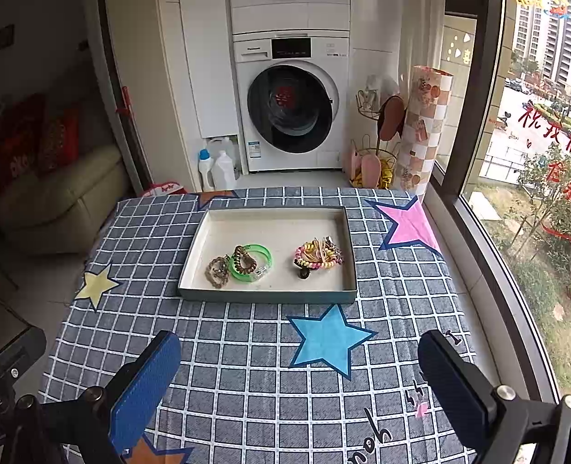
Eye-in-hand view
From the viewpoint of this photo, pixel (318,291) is 41.6 centimeters away.
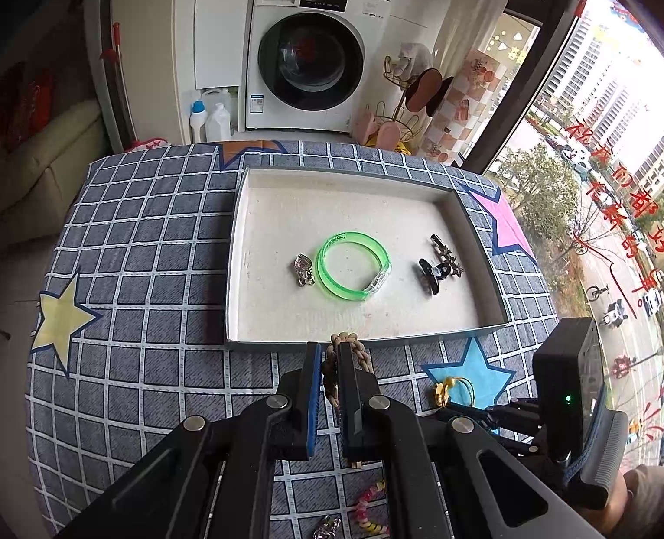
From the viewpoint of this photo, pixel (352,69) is 86.4 centimeters away.
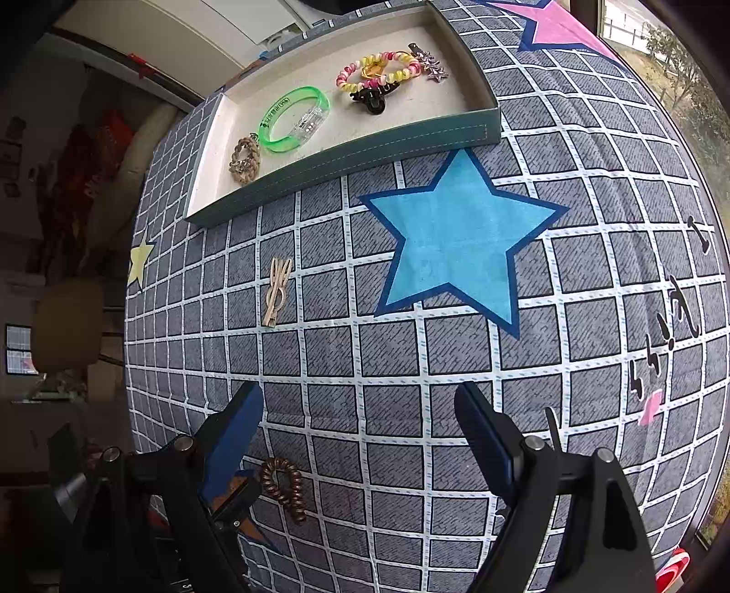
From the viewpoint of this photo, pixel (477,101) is 15.0 centimeters away.
